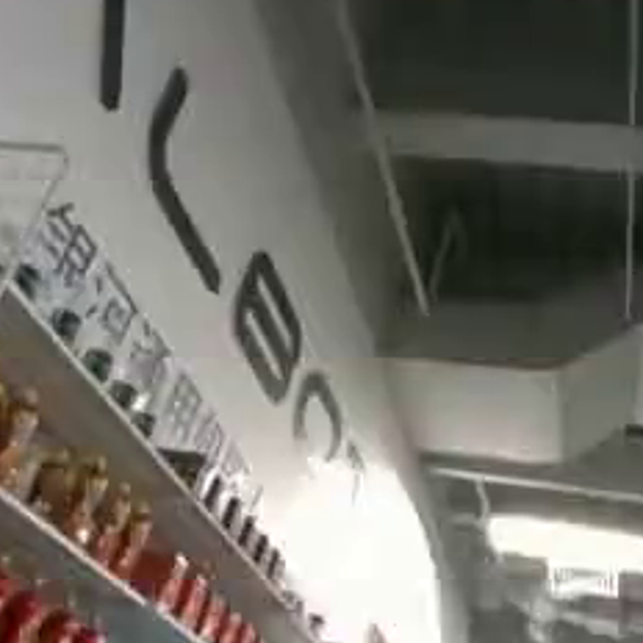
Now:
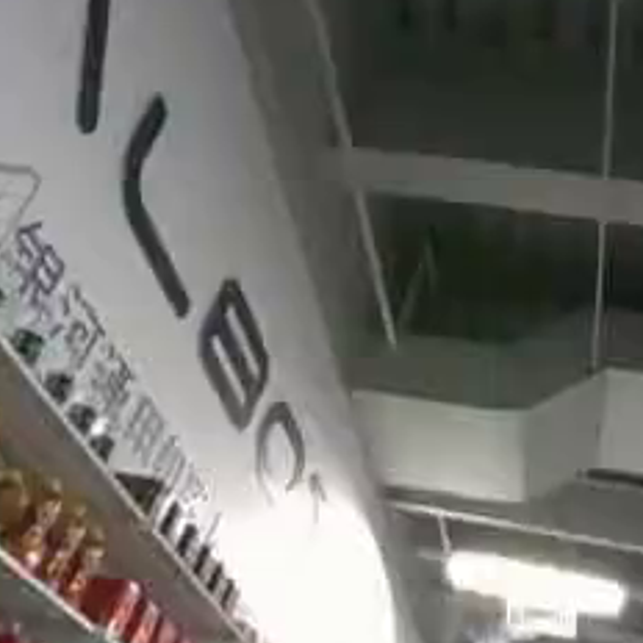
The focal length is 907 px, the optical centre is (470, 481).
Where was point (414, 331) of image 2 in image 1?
[445, 295]
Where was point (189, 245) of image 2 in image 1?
[217, 218]
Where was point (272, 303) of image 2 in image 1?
[302, 273]
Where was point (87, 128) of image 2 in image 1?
[110, 105]
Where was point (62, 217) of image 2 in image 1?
[91, 196]
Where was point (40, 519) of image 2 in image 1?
[87, 497]
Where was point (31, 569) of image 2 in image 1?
[82, 546]
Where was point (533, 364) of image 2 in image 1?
[566, 322]
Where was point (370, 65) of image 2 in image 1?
[388, 26]
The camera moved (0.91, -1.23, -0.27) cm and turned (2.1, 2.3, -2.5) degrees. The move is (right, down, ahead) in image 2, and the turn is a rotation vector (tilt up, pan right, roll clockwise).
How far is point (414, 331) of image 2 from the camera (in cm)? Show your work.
Same point in image 1: (445, 295)
Lens distortion: small
Corrected for the turn = (445, 295) rotated by (-2.1, -2.3, 2.5) degrees = (416, 327)
Disparity in y = 327 - 331 = -4 px, too small to triangulate
Depth ≈ 437.2 cm
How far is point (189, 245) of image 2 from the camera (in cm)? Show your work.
Same point in image 1: (217, 218)
Lens distortion: small
Corrected for the turn = (217, 218) rotated by (-2.1, -2.3, 2.5) degrees = (191, 239)
Disparity in y = 239 - 245 = -6 px, too small to triangulate
Depth ≈ 272.1 cm
